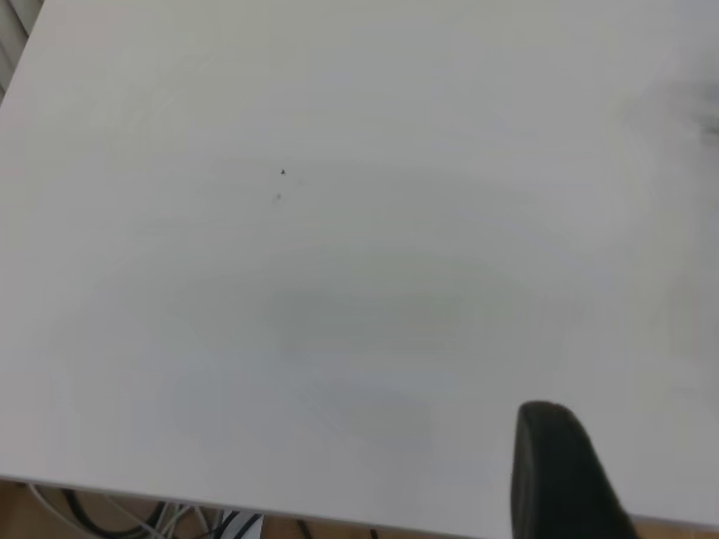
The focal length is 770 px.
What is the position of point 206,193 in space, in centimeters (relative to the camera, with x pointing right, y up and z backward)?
(-10.8, 5.4, -54.7)

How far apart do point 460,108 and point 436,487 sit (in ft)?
0.920

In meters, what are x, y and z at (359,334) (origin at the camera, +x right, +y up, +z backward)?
(0.000, -0.042, -0.498)

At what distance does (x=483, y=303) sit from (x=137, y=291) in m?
0.228

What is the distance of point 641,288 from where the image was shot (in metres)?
0.512

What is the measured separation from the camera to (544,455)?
0.103 m

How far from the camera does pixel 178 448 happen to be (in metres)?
0.465

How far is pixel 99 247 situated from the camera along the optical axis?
52.8cm

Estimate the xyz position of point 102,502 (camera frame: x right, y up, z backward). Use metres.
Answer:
(-0.479, -0.435, -1.452)

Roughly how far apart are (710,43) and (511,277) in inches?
10.38

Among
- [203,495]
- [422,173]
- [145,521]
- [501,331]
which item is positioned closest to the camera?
[203,495]

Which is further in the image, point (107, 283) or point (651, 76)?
point (651, 76)

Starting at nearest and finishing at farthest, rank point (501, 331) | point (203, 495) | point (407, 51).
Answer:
point (203, 495) → point (501, 331) → point (407, 51)

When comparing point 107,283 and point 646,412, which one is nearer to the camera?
point 646,412

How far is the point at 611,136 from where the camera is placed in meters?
0.569

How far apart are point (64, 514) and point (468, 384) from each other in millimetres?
1204

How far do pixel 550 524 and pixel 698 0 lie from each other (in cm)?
64.4

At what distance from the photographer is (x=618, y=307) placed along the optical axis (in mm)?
506

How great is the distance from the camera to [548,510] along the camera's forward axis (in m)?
0.090

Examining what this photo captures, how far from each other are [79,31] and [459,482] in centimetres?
44.8

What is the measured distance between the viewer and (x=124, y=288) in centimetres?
51.4

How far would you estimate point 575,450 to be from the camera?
10.6cm
